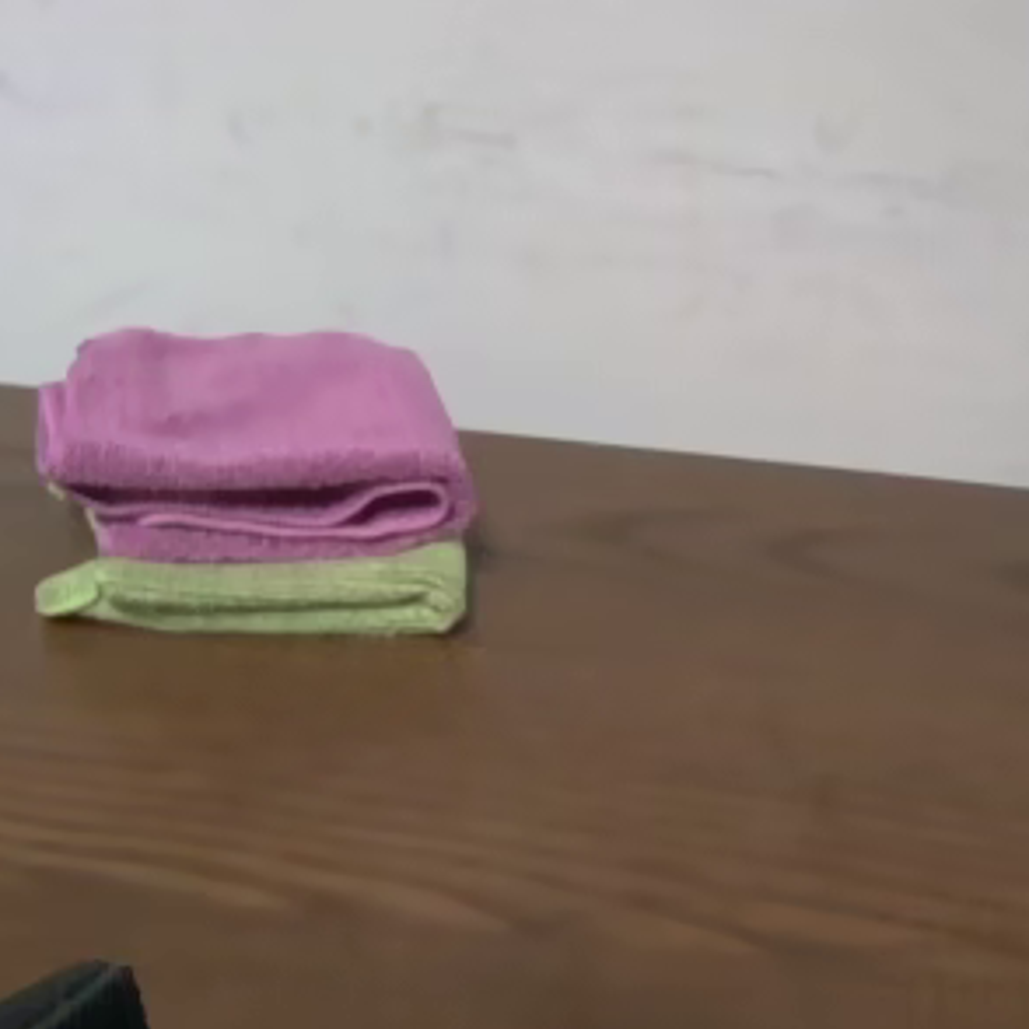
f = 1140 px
Within the frame, could more equal-width items be lined up side by side to the right of the purple cloth near column 253, row 446 than to its left?
Answer: yes
If a marble started at the purple cloth near column 253, row 446 and rolled straight toward the right edge of the photo, would it cross the photo's centre line?
Answer: yes
